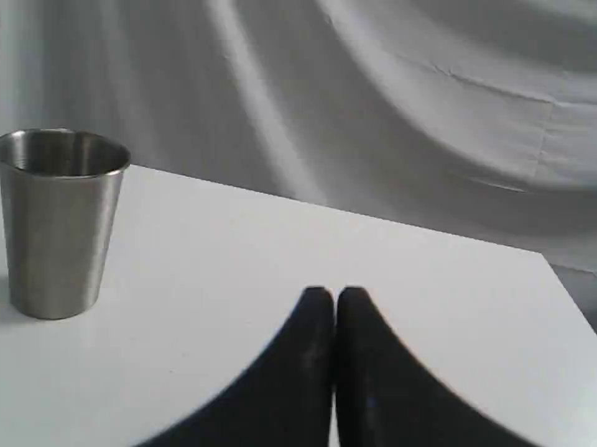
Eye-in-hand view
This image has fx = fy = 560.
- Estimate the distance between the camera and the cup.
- Roughly 0.440 m
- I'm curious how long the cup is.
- Roughly 0.141 m
